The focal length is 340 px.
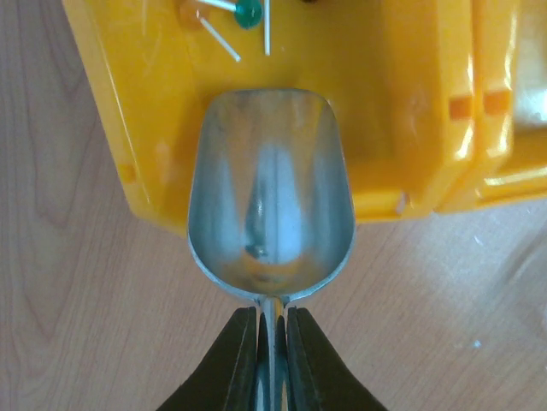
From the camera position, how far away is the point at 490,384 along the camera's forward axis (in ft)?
0.762

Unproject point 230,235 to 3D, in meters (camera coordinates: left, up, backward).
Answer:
(0.014, -0.010, -0.116)

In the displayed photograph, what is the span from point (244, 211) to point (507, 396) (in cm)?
24.8

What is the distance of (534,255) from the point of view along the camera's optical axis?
19.5cm

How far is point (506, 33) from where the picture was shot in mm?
91

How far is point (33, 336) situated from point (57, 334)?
23 mm

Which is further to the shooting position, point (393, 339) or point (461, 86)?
point (393, 339)

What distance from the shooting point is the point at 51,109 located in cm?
19.8

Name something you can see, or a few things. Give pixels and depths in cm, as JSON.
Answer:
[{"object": "empty scoop", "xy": [269, 197], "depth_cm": 12.2}]

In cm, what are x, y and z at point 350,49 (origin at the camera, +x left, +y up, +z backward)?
(-4.0, 7.9, -16.7)

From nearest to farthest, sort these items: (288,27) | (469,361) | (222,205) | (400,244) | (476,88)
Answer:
(476,88) → (222,205) → (288,27) → (400,244) → (469,361)

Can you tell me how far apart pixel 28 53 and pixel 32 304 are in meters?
0.184

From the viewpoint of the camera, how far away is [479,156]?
0.105m

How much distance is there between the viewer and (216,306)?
23.6cm

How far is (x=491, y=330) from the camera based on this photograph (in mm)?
216

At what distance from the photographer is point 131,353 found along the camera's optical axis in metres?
0.264

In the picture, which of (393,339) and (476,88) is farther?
(393,339)

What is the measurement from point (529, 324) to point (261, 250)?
204mm
